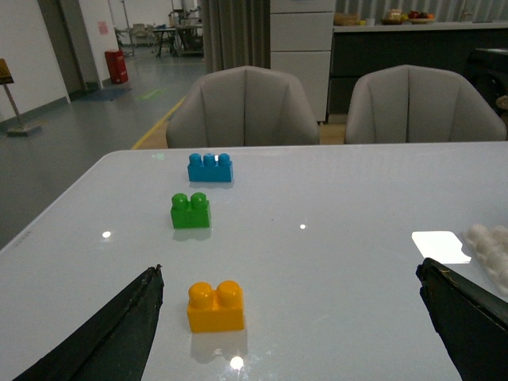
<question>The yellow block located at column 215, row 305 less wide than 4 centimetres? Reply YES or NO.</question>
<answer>NO</answer>
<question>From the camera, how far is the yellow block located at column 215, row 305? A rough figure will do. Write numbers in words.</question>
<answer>thirty-six centimetres</answer>
